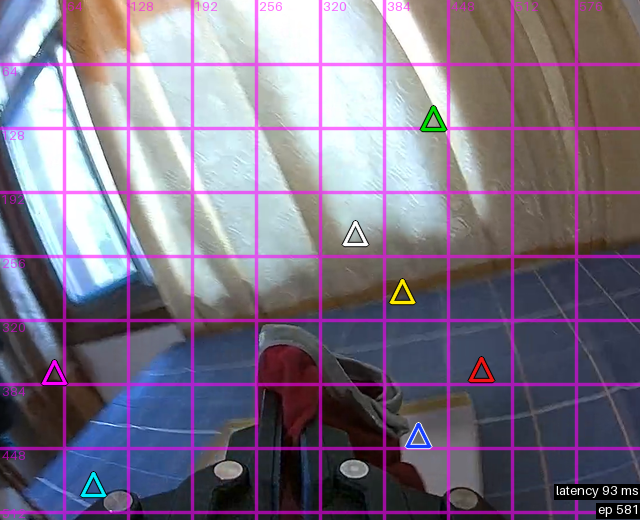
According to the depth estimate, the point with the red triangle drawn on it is 16.2 inches from the camera.
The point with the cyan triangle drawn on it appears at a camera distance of 16.0 inches.
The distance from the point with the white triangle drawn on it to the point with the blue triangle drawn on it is 14.3 inches.
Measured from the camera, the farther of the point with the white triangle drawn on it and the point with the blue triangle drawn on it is the point with the white triangle drawn on it.
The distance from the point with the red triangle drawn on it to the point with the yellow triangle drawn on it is 9.6 inches.
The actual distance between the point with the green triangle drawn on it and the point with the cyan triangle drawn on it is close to 30.8 inches.
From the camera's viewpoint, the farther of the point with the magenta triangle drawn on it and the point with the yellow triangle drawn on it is the point with the magenta triangle drawn on it.
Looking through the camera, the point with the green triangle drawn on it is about 19.1 inches away.
